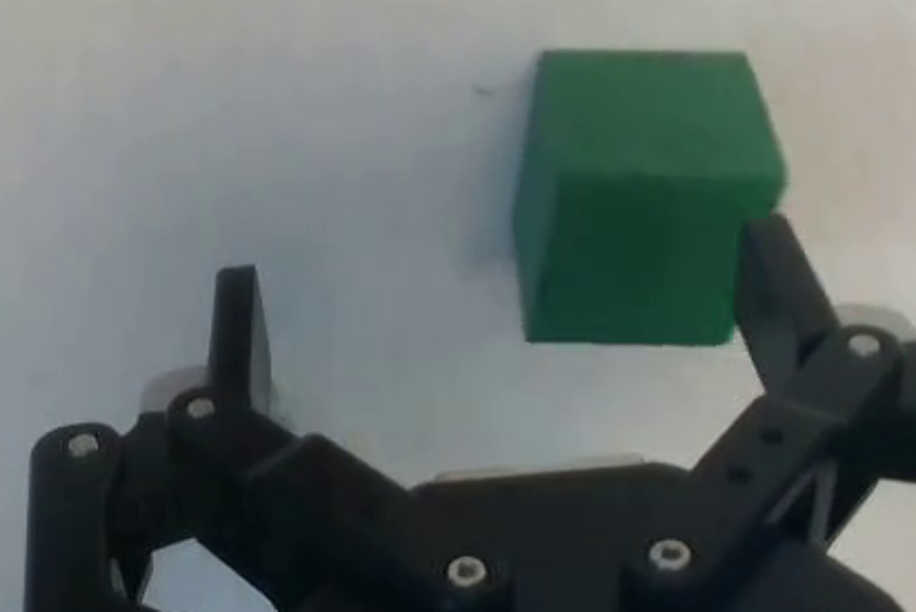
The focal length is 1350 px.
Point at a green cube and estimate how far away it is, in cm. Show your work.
Location: (643, 188)
Opposite edges: (646, 343), (651, 51)
Size in pixels = sqrt((651 - 646)**2 + (343 - 51)**2) = 292 px
Real size ~ 6.7 cm
Distance = focal length * real size / size in pixels = 1350 * 6.7 / 292 = 31.0 cm
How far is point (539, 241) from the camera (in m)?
0.307
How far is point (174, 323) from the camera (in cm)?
38.3
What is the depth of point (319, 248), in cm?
36.2
